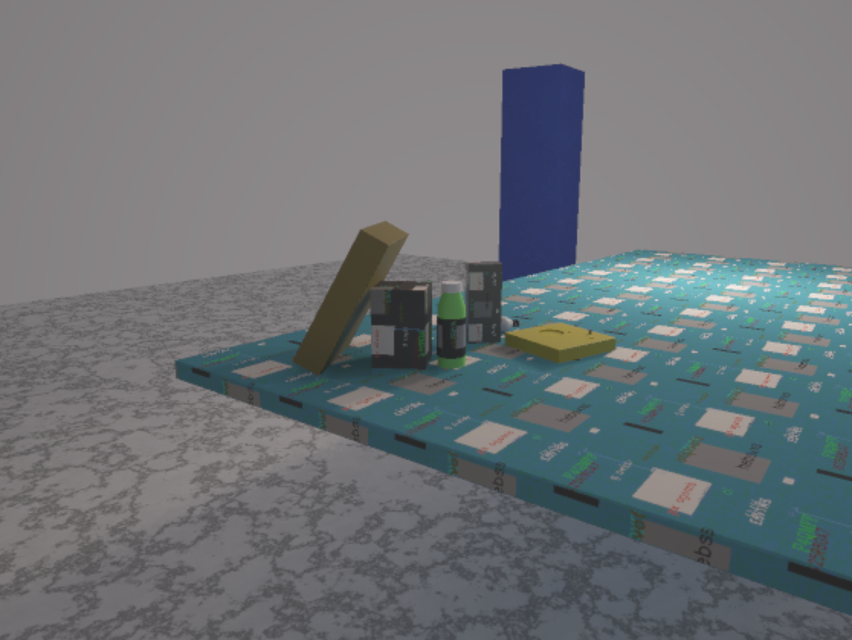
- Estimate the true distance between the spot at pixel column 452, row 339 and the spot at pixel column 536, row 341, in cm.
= 15.3
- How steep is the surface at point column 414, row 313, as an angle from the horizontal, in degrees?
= 90
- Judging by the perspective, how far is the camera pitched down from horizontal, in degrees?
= 13
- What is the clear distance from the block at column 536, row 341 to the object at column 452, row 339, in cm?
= 11.4
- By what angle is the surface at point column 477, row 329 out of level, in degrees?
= 90
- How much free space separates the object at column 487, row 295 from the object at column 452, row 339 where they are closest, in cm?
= 9.8
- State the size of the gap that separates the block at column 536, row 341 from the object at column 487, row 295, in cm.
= 1.6
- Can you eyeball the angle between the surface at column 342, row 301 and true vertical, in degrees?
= 0
